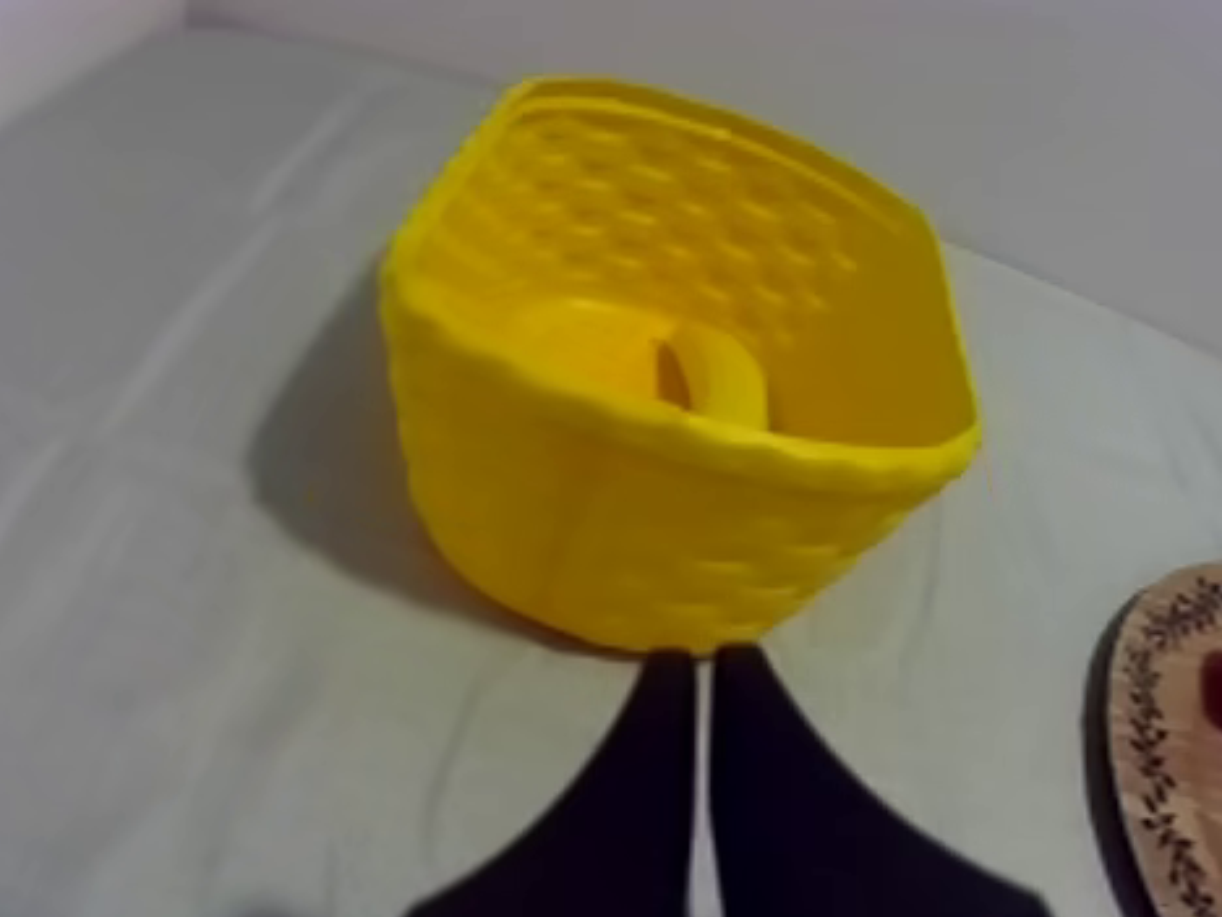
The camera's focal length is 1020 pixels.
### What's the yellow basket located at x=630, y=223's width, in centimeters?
About 18.5 centimeters, judging by the image.

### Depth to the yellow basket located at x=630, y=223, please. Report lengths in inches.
I'd estimate 18.6 inches.

